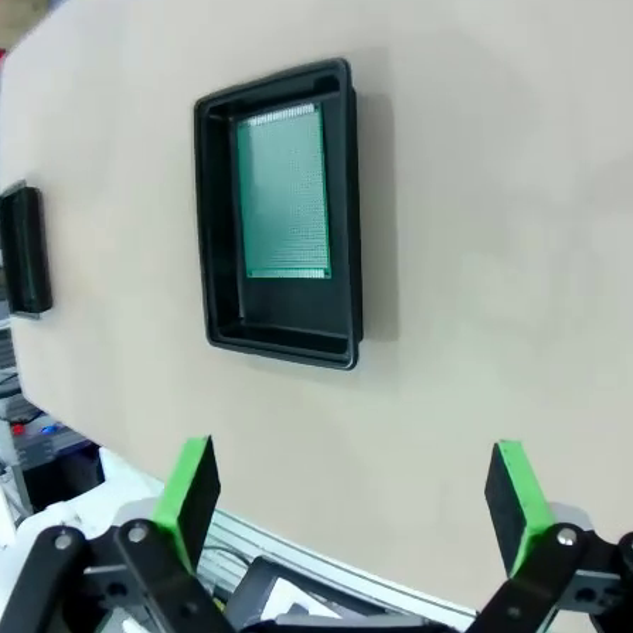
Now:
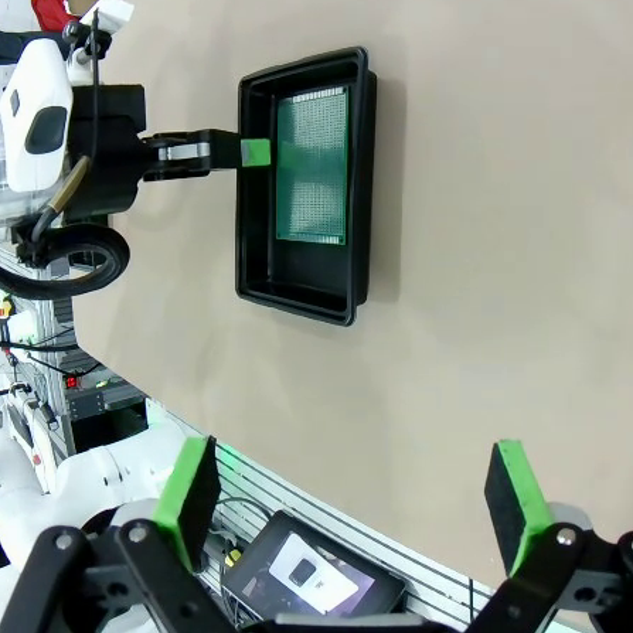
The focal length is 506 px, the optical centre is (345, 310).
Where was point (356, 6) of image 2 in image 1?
[327, 13]
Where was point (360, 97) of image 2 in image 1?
[345, 113]
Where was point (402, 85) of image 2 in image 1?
[387, 98]
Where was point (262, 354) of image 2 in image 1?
[238, 403]
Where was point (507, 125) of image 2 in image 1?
[514, 139]
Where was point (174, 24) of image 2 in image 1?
[113, 44]
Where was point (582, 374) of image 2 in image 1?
[611, 400]
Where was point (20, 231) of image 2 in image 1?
moved
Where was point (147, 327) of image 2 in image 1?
[101, 378]
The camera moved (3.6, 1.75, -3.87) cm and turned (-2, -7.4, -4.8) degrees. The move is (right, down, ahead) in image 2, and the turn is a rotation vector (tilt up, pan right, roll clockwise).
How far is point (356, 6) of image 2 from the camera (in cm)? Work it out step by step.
In image 1: (327, 13)
Lens distortion: too large to triangulate
Estimated depth ~ 33.5 cm
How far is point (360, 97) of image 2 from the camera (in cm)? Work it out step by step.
In image 1: (345, 113)
Lens distortion: too large to triangulate
Estimated depth ~ 31.2 cm
